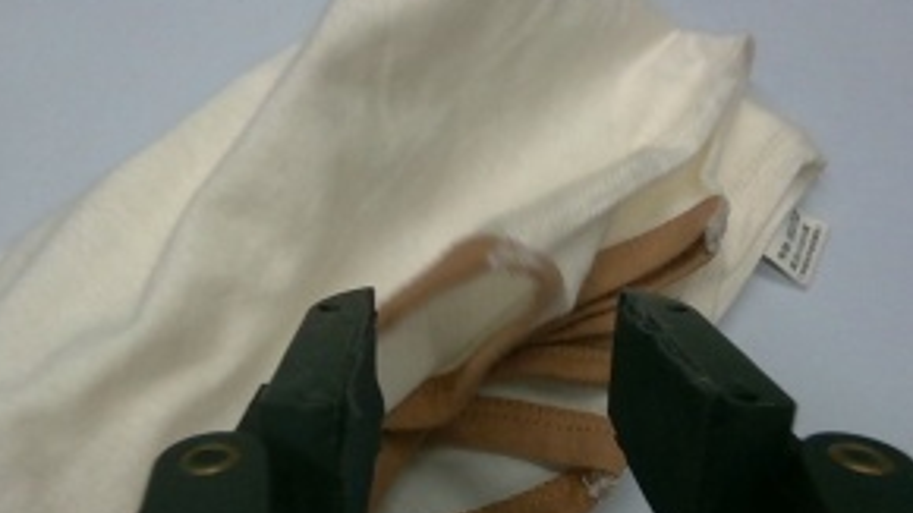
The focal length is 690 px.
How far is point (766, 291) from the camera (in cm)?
16.5
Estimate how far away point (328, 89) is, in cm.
16.0
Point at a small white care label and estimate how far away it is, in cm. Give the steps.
Pixel: (794, 250)
Opposite edges: (774, 234), (819, 256)
Span in pixels = √((819 - 774)² + (256 - 234)²) = 50 px
Real span ≈ 1.2 cm
Depth = focal length · real span / span in pixels = 690 · 1.2 / 50 = 16.6 cm
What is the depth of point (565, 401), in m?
0.151
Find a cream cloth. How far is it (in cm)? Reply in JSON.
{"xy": [492, 108], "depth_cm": 17.3}
